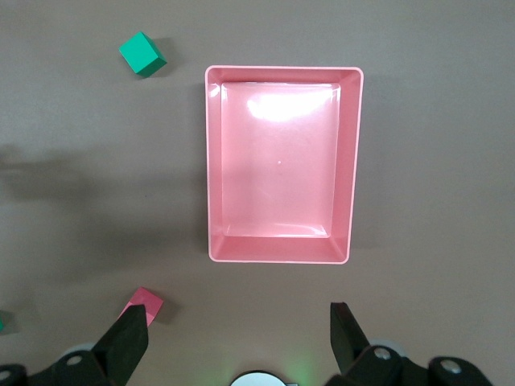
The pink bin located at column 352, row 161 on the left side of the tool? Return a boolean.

False

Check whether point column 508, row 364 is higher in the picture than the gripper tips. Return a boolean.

False.

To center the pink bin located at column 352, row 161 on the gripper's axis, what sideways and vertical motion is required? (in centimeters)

Move the gripper 16.4 cm right and 7.3 cm up.

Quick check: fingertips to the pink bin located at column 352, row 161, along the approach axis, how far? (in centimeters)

That'd be 34.7 cm.

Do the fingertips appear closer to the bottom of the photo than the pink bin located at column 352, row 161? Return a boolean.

True.

